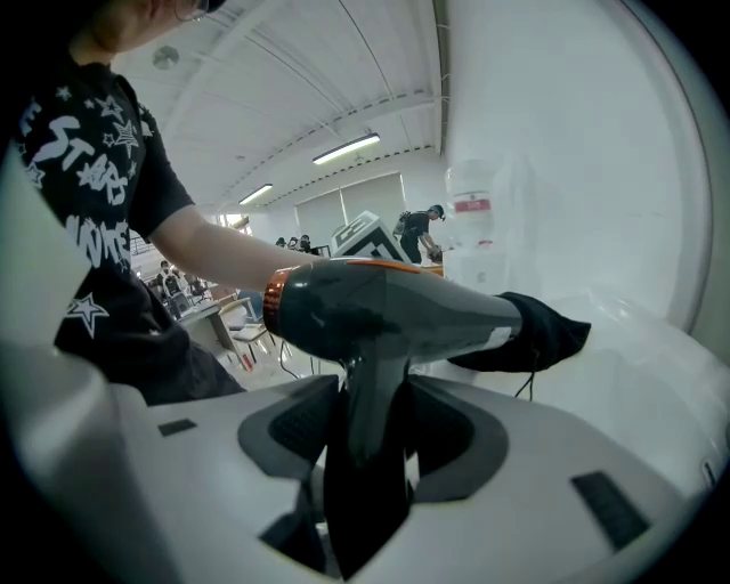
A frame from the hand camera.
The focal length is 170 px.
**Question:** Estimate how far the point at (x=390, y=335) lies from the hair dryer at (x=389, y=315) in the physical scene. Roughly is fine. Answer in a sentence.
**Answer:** They're about 0.01 meters apart.

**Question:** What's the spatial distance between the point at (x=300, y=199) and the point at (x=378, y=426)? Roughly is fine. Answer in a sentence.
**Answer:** It comes to 5.62 meters.

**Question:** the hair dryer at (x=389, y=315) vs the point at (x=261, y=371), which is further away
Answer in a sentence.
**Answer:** The point at (x=261, y=371) is the more distant one.

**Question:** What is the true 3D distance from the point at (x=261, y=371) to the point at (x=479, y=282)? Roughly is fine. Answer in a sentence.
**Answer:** It comes to 1.95 meters.

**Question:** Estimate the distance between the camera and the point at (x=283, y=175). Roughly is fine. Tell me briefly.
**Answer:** Close to 3.24 meters.

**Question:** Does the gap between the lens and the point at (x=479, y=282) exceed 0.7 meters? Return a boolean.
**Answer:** true

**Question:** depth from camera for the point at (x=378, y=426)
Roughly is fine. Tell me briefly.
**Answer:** About 0.08 meters from the camera.

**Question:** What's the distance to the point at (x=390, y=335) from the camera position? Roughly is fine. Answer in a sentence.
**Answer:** It's about 0.09 meters away.

